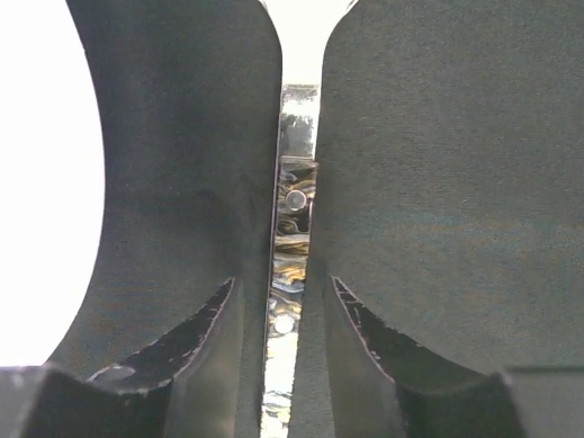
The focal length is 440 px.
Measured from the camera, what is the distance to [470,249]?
0.157 metres

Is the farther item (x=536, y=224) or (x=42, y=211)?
(x=536, y=224)

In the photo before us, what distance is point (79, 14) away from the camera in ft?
0.404

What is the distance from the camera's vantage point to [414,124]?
14.1 centimetres

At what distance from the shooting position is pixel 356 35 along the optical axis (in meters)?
0.131

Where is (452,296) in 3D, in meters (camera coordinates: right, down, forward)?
(0.060, 0.029, 0.162)

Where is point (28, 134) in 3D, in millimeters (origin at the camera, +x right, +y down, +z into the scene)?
(-75, -24, 124)

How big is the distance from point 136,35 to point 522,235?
143mm

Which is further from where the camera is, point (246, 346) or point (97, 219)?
point (246, 346)

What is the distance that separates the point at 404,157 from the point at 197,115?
67 mm

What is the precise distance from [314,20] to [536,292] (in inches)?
4.96

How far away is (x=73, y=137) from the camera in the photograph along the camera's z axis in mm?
120

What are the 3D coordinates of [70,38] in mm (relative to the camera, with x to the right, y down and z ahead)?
(-55, -44, 109)

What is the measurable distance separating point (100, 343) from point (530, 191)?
0.530 ft

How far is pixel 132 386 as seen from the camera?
0.064 m

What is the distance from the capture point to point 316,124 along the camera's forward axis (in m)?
0.136

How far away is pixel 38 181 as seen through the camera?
0.420ft

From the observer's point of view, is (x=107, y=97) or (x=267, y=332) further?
(x=267, y=332)

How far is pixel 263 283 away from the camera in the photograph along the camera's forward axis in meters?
0.154

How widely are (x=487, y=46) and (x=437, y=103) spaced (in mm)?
22
